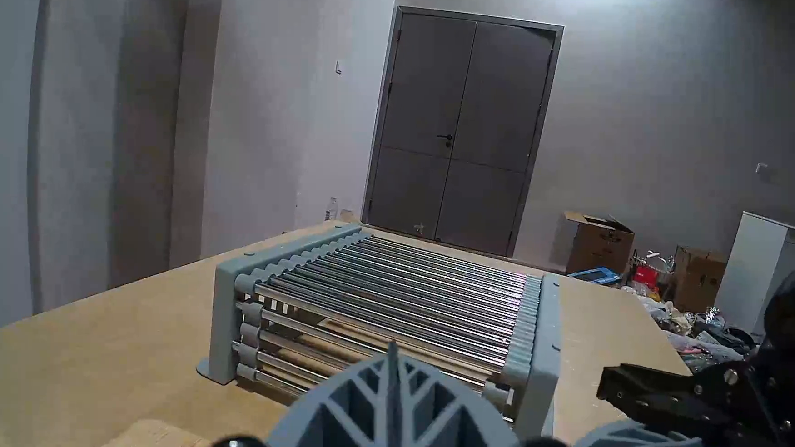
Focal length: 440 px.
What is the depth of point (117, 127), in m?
1.616
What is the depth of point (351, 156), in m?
4.028
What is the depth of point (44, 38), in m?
1.233
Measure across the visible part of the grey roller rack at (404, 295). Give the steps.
True size ≈ 22.9 cm
Edges: (213, 298), (559, 347)
Apparent size = √((559 - 213)² + (347 - 298)²) = 349 px
